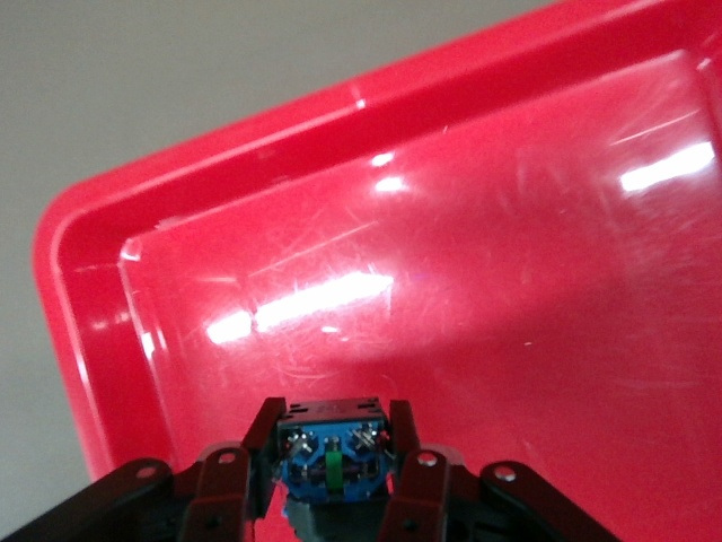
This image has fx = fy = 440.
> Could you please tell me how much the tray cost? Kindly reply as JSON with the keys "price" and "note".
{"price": null, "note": "I can't tell what the tray cost from the photo."}
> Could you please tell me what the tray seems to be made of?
Shiny, hard plastic
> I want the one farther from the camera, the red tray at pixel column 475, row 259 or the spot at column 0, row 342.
the spot at column 0, row 342
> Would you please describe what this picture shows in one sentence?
A black gripper at the bottom edge, with a small blue, black and green part between its jaws, is over a shiny, scratched red tray on a plain grey surface.
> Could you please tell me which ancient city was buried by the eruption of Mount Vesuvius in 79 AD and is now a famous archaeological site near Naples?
The city was Pompeii.
